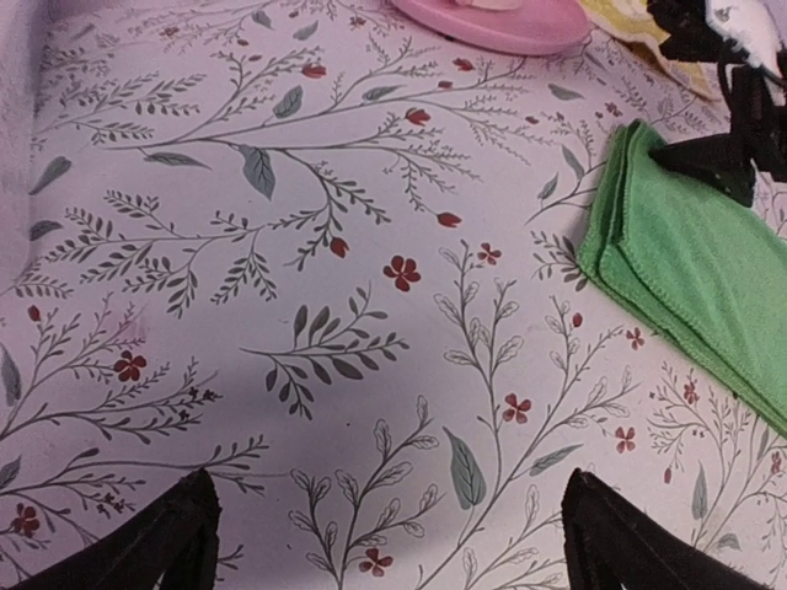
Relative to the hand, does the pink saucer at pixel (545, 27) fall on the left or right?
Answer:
Pretty sure it's right.
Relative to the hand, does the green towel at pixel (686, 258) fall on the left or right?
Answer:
Pretty sure it's right.
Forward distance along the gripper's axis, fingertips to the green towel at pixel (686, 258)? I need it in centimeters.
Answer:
13.3 centimeters ahead.
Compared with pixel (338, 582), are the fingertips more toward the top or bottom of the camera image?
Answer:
The fingertips are nearer the top of the camera image than pixel (338, 582).
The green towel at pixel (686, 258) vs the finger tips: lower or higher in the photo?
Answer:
The green towel at pixel (686, 258) is higher in the photo.
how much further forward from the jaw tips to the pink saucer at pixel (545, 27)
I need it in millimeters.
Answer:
Still 316 millimeters.
